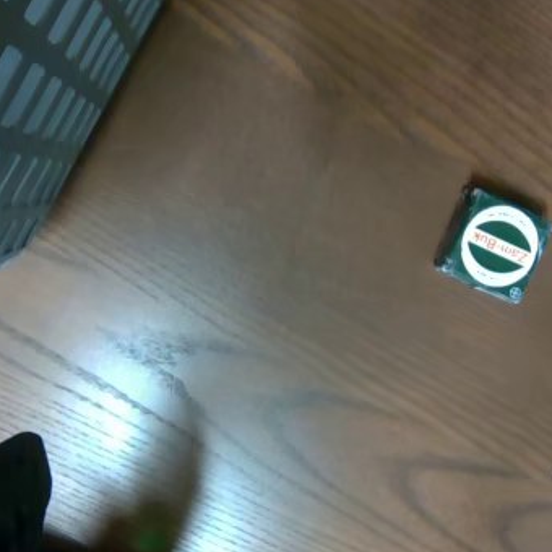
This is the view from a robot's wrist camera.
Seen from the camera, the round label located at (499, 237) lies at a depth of 36.2 cm.
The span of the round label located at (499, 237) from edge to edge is 5.4 cm.
